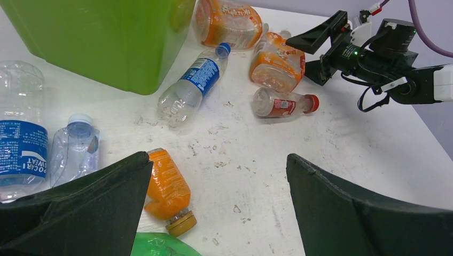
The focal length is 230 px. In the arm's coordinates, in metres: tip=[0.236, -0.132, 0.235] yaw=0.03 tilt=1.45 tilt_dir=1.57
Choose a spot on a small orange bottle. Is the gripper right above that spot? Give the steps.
Small orange bottle: pixel (166, 189)
Where the gripper would land: (178, 216)
Error right in the picture ~ -0.020 m
Error up in the picture ~ 0.029 m
Picture right, in the arm's axes = (cos(yaw), sin(yaw)) = (cos(0.03), sin(0.03)) = (1.000, 0.030)
Picture up, in the arm's axes = (-sin(yaw), cos(yaw)) = (-0.030, 1.000)
Move = error right * picture right + error up * picture up = -0.020 * (1.000, 0.030) + 0.029 * (-0.030, 1.000) = (-0.021, 0.028) m
New position = tip + move = (0.236, -0.132) + (-0.021, 0.028) = (0.215, -0.104) m
Distance to move = sqrt((-0.021)**2 + 0.028**2) = 0.035 m
Lined up (within 0.02 m)? 0.035 >= 0.02, so no
